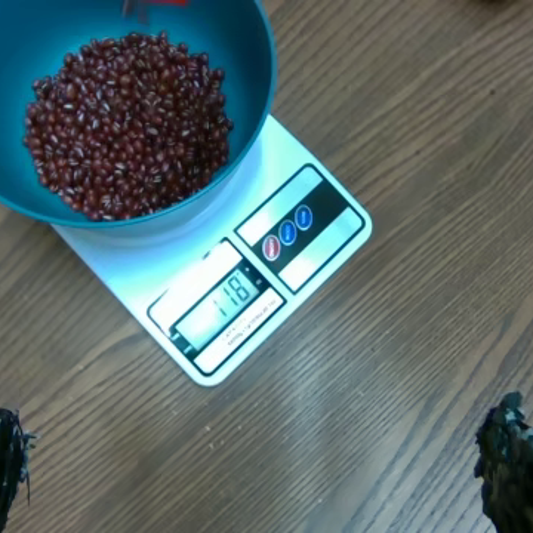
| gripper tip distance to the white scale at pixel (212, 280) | 20.5 cm |
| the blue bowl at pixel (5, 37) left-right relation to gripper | Left |
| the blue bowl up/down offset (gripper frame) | Up 7.1 cm |
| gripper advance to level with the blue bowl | 22.5 cm |
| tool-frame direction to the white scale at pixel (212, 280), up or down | Down |
